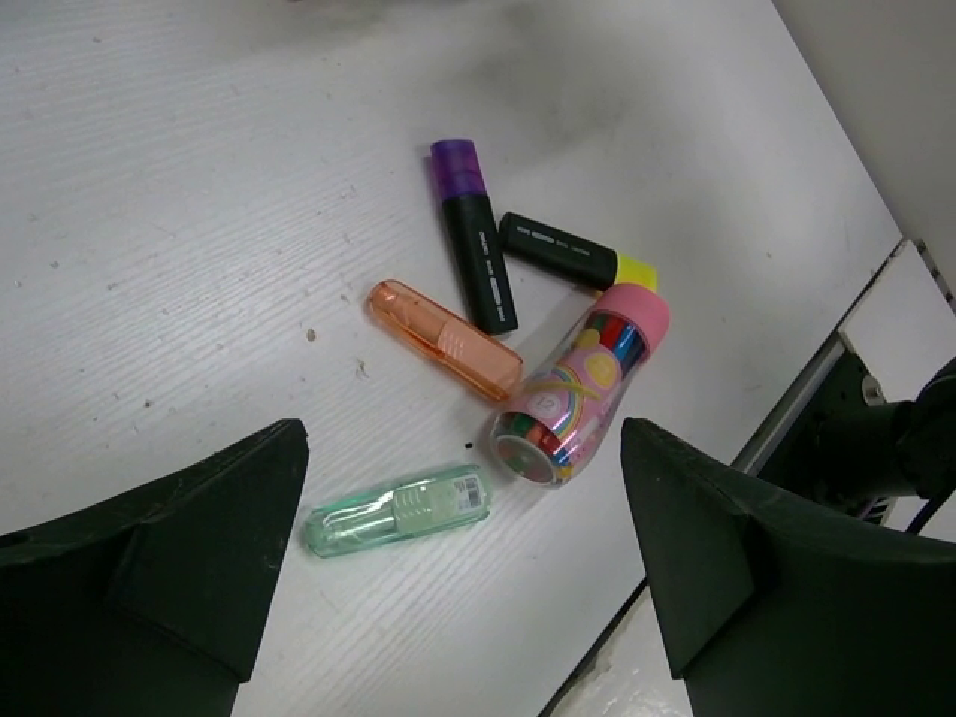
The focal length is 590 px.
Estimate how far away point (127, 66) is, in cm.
24.8
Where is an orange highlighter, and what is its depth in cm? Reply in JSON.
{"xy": [480, 359], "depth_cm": 28.9}
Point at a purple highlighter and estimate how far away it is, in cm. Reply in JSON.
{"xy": [466, 205], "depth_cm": 30.2}
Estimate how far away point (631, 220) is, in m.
0.385
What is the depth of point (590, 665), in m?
0.296
